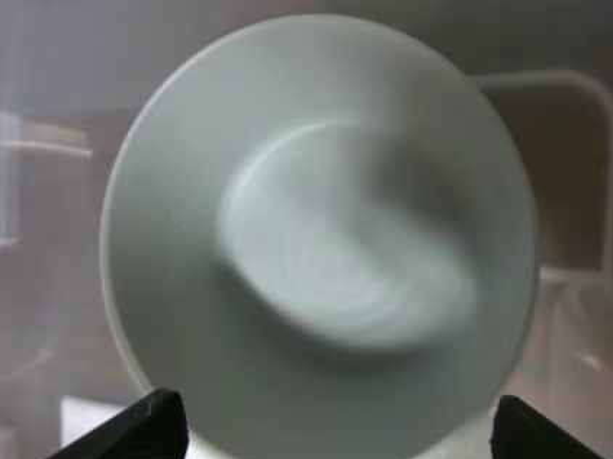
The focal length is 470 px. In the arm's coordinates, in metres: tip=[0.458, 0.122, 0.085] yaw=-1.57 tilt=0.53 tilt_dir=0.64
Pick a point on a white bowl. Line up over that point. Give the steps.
White bowl: at (318, 269)
Where the gripper would land: (397, 364)
Offset right in the picture: about -0.033 m
Offset up in the picture: about 0.031 m
Picture right, in the arm's axes = (cos(yaw), sin(yaw)) = (cos(-1.57), sin(-1.57)) = (0.001, -1.000)
Picture up, in the arm's axes = (-sin(yaw), cos(yaw)) = (1.000, 0.001)
Move = offset right * picture right + offset up * picture up = -0.033 * (0.001, -1.000) + 0.031 * (1.000, 0.001) = (0.031, 0.033) m
New position = tip + move = (0.458, 0.122) + (0.031, 0.033) = (0.489, 0.155) m
Distance to move = sqrt(0.031^2 + 0.033^2) = 0.045 m
Lined up before moving (within 0.02 m)? 0.045 >= 0.02, so no
